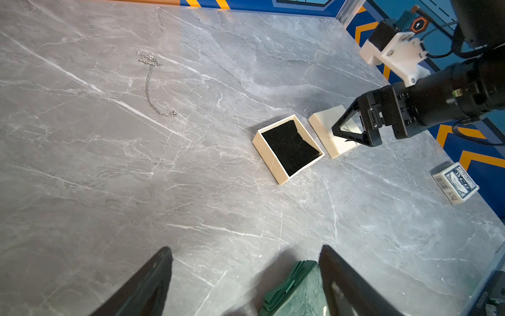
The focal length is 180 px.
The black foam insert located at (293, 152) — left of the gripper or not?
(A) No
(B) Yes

A

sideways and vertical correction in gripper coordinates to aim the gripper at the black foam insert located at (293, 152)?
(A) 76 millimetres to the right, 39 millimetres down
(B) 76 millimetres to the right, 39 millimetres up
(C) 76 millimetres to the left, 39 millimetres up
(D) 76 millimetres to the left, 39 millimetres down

A

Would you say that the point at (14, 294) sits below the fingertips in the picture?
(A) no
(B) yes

B

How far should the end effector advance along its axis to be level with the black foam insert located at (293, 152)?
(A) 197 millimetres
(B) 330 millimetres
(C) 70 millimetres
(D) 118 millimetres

A

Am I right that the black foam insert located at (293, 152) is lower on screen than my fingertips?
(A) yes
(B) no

B

